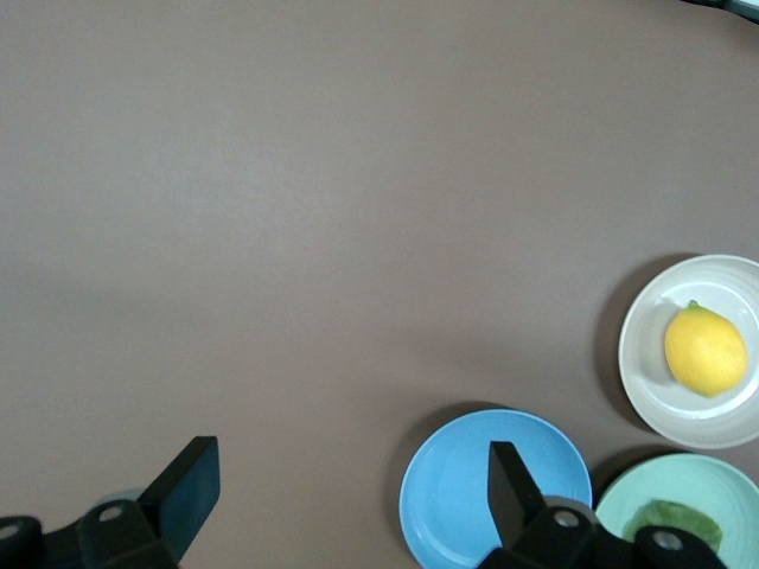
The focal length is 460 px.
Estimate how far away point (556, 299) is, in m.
0.481
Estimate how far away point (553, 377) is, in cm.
48.5
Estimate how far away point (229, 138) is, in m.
0.462
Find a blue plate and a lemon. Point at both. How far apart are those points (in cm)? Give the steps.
Blue plate: pixel (451, 498), depth ≈ 48.2 cm
Lemon: pixel (705, 349), depth ≈ 43.0 cm
Offset in the image plane ≈ 28.4 cm
Depth offset = 48.2 - 43.0 = 5.2 cm
Total distance = sqrt(offset in the image plane^2 + depth offset^2) = sqrt(28.4^2 + 5.2^2) = 28.9 cm
